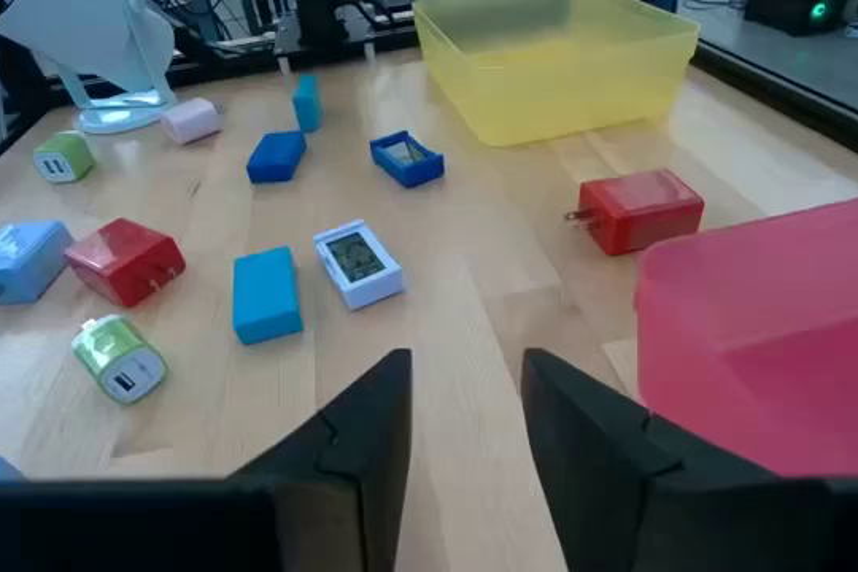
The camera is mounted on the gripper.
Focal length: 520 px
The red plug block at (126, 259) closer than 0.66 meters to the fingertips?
yes
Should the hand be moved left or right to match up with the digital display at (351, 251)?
left
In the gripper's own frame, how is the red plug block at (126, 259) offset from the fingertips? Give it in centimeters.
left: 18.9, down: 3.8 and forward: 19.6
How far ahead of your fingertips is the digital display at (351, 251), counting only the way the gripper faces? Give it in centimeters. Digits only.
20.1
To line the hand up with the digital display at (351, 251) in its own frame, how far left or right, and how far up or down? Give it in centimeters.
left: 5.5 and down: 3.4
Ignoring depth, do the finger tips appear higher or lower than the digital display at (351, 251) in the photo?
lower
